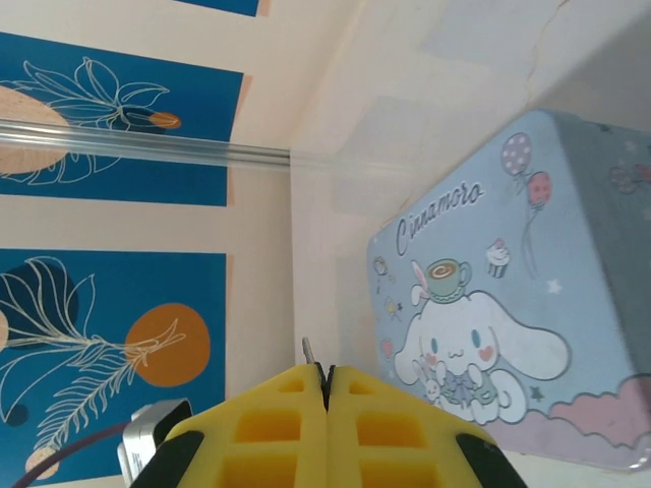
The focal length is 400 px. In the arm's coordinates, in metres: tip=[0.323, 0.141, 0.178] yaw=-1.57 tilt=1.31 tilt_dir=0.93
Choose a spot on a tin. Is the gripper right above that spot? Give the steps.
Tin: at (509, 337)
Going straight down, the gripper lands at: (613, 368)
Offset right in the image ≈ -0.042 m
Offset up in the image ≈ 0.006 m
Image right, in the arm's axes = (cos(yaw), sin(yaw)) = (cos(-1.57), sin(-1.57)) = (0.001, -1.000)
Image up, in the arm's axes = (-sin(yaw), cos(yaw)) = (1.000, 0.001)
Move = offset right × image right + offset up × image up = -0.042 × (0.001, -1.000) + 0.006 × (1.000, 0.001) = (0.006, 0.042) m
Goal = tip + move = (0.323, 0.141) + (0.006, 0.042) = (0.329, 0.183) m
Length of the move = √(0.006² + 0.042²) = 0.042 m
Lined up (within 0.02 m)? 0.042 ≥ 0.02, so no
